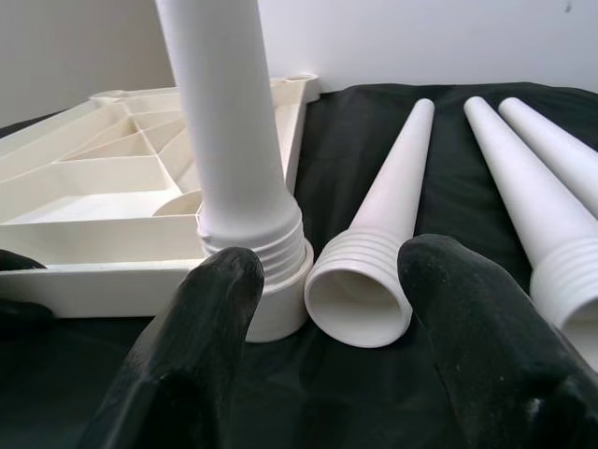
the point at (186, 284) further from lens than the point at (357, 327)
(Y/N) N
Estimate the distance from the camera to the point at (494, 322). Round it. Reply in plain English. 0.06 m from the camera.
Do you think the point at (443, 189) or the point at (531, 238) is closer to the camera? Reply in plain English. The point at (531, 238) is nearer.
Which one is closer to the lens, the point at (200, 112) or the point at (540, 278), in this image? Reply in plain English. The point at (200, 112) is closest.
